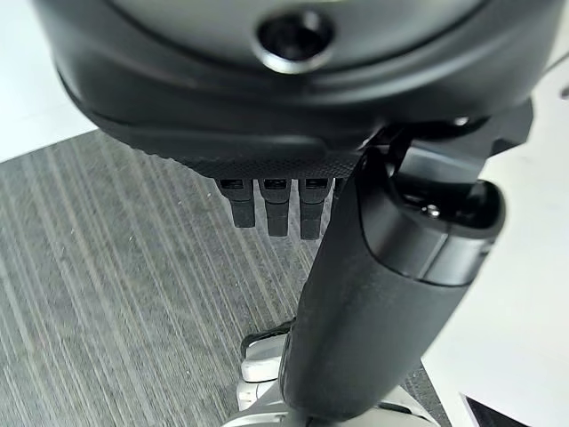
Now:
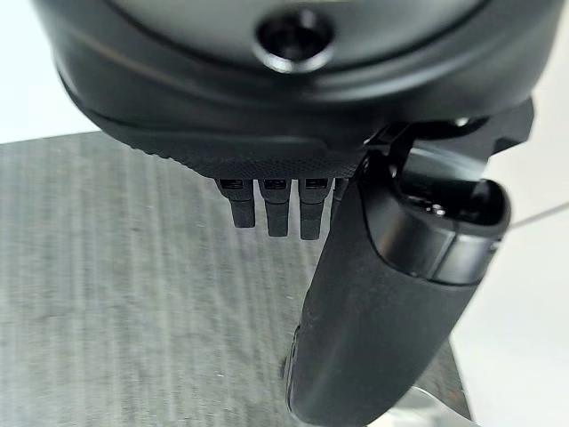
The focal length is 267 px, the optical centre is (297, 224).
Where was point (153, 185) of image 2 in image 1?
[67, 211]
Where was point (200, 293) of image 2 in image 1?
[148, 304]
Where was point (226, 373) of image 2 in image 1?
[192, 368]
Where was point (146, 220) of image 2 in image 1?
[70, 248]
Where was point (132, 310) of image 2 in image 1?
[84, 338]
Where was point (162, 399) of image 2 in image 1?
[138, 408]
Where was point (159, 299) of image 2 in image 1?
[107, 321]
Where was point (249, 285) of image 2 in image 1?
[194, 284]
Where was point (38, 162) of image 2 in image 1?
out of view
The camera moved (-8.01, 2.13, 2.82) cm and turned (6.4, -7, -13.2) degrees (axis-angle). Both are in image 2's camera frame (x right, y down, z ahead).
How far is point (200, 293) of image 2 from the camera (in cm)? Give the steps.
Same point in image 1: (148, 304)
Lens distortion: small
Corrected for the turn = (148, 304) rotated by (-6.4, 7, 13.2) degrees = (167, 299)
Shift in x = 167 - 200 = -33 px
Pixels from centre = 167 - 297 = -130 px
Depth = (focal length * move right - pixels from centre * move ahead) / shift = (267 * (-8.01) - (-130) * 2.82) / (-33) = (-2138.67 - (-366.6)) / (-33) = -1772.07 / (-33) = 53.7 cm
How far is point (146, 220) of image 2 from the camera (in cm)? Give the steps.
Same point in image 1: (70, 248)
Lens distortion: small
Corrected for the turn = (70, 248) rotated by (-6.4, 7, 13.2) degrees = (117, 230)
Shift in x = 117 - 146 = -29 px
Pixels from centre = 117 - 297 = -180 px
Depth = (focal length * move right - pixels from centre * move ahead) / shift = (267 * (-8.01) - (-180) * 2.82) / (-29) = (-2138.67 - (-507.6)) / (-29) = -1631.07 / (-29) = 56.2 cm
